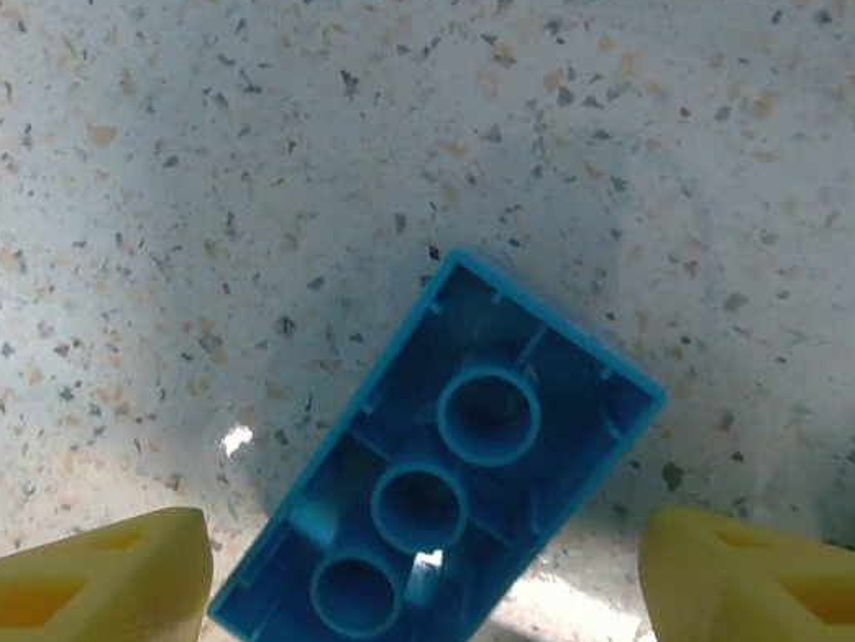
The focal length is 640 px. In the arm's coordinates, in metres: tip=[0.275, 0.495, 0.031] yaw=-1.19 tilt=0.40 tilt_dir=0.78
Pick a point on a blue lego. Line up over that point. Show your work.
Blue lego: pixel (489, 417)
Spot straight below the gripper: (423, 539)
Error right in the image ≈ 0.009 m
Error up in the image ≈ 0.018 m
Image right, in the arm's axes = (cos(yaw), sin(yaw)) = (cos(-1.19), sin(-1.19)) = (0.372, -0.928)
Image up, in the arm's axes = (-sin(yaw), cos(yaw)) = (0.928, 0.372)
Move = error right × image right + error up × image up = 0.009 × (0.372, -0.928) + 0.018 × (0.928, 0.372) = (0.020, -0.002) m
Target = tip + move = (0.275, 0.495) + (0.020, -0.002) = (0.295, 0.493) m
Distance to move = √(0.020² + (-0.002)²) = 0.02010 m
Already lined up (within 0.02 m)? 0.02010 ≥ 0.02, so no
